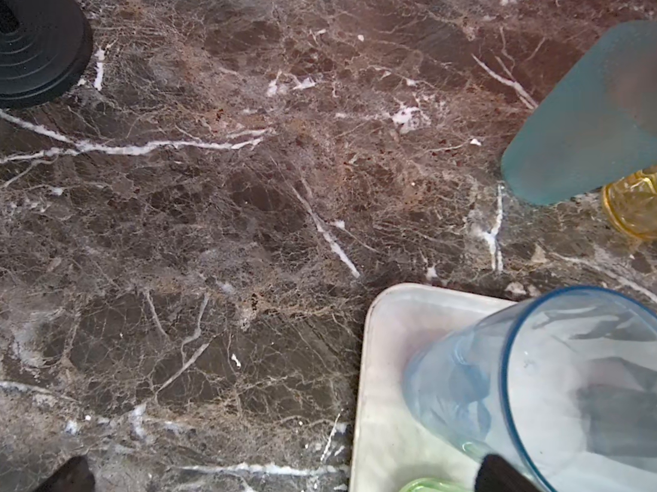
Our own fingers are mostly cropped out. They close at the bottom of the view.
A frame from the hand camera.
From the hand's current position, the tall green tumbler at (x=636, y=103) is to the right.
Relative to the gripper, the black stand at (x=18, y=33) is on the left.
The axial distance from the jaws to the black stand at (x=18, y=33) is 30 cm.
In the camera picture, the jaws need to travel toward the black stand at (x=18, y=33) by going up.
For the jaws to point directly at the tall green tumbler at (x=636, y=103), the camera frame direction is up.
